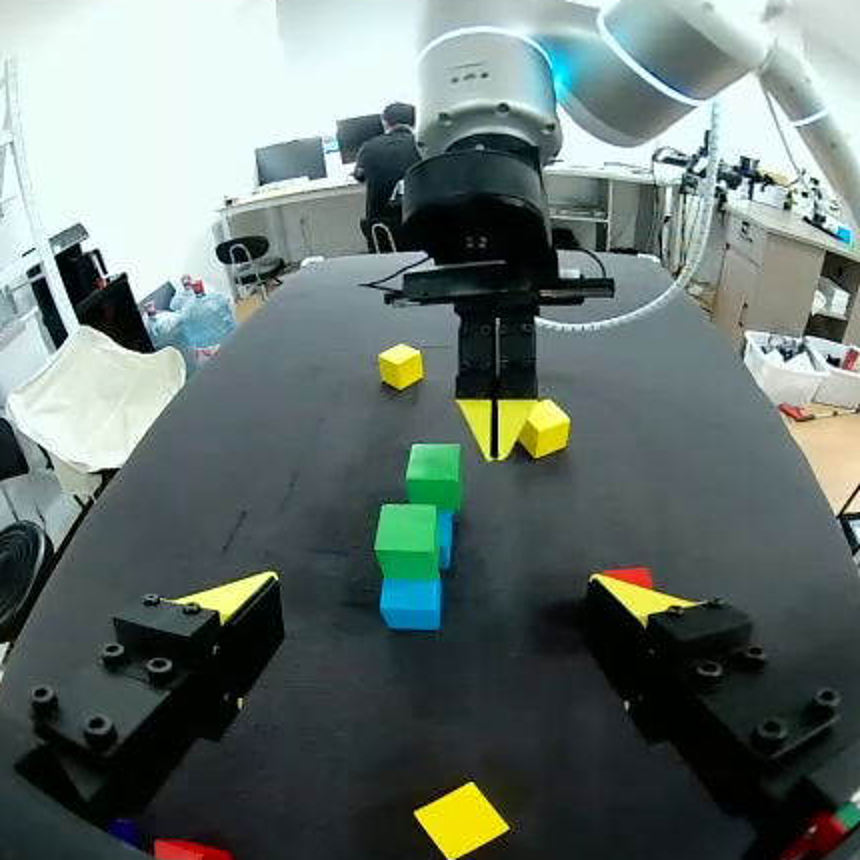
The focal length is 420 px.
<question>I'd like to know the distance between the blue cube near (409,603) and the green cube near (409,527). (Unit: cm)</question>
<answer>4.2</answer>
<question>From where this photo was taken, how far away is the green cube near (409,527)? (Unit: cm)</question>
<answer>21.6</answer>
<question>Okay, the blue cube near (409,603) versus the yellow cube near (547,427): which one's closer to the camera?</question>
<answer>blue cube</answer>
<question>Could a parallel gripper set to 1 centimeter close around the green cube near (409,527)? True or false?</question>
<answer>False</answer>
